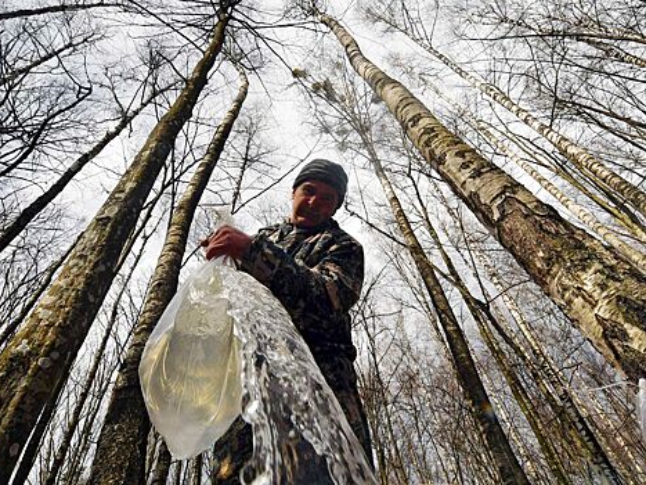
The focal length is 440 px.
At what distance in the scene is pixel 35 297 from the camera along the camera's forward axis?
6564 millimetres

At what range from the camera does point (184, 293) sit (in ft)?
5.73

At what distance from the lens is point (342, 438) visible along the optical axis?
132 cm

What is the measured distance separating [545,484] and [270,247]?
319 inches

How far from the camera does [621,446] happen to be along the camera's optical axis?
891 cm

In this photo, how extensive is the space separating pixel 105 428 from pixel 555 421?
4.08 m

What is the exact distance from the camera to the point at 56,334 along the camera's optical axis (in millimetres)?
1414

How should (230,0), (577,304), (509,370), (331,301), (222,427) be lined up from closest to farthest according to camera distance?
(577,304) < (222,427) < (331,301) < (509,370) < (230,0)

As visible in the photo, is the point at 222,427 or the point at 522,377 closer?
the point at 222,427

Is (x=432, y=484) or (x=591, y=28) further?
(x=432, y=484)

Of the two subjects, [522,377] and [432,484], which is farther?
[432,484]

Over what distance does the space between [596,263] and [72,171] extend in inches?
226

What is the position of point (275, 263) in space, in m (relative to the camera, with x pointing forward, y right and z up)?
(1.77, -0.19, -0.09)

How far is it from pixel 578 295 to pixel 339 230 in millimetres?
1498

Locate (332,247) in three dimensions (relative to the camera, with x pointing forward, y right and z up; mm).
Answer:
(2228, 49, -24)

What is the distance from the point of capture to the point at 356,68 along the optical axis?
3.89m

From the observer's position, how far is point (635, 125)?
502 cm

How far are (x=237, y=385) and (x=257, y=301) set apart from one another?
1.01 ft

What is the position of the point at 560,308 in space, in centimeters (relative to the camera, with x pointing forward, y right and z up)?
(112, 61, -17)

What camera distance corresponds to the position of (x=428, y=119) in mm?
2051

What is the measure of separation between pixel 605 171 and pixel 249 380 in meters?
4.34

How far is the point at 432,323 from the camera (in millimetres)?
6487

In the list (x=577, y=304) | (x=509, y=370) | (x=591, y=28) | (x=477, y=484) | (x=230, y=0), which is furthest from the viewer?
(x=477, y=484)
